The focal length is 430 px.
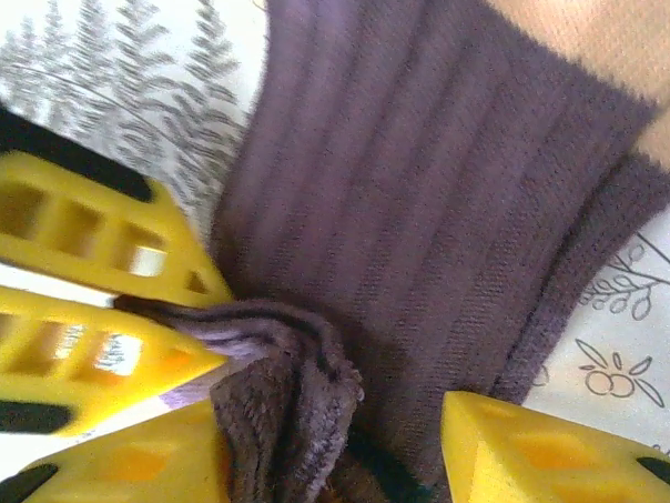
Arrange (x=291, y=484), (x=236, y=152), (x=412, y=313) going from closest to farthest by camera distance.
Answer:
(x=291, y=484), (x=412, y=313), (x=236, y=152)

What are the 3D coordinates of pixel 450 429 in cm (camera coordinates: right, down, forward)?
(2.4, 3.6, 8.8)

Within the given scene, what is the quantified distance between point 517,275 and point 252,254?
0.072 meters

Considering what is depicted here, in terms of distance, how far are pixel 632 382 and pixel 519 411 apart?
31 mm

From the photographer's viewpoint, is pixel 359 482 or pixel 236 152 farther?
pixel 236 152

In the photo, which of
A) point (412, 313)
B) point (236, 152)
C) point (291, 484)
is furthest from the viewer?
point (236, 152)

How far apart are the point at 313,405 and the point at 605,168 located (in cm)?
7.7

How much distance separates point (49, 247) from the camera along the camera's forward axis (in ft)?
0.276

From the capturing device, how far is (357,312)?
4.37 inches

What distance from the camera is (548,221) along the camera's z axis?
3.63 inches

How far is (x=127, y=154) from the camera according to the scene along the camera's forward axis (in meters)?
0.146

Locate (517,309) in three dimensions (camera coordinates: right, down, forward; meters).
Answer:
(0.041, 0.013, 0.096)

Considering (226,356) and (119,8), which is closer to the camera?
(226,356)

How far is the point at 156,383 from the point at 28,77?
14.2cm

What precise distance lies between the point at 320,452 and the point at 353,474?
0.093 feet

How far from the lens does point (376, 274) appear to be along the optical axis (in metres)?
0.110

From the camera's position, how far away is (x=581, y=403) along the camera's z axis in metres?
0.094

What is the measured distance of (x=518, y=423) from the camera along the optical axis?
0.074 metres

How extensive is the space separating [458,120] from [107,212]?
0.080 m

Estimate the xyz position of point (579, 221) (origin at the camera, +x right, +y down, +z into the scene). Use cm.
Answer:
(5.2, -0.6, 9.1)

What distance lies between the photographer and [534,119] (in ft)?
0.304

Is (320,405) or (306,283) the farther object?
(306,283)

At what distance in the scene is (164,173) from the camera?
0.139 metres
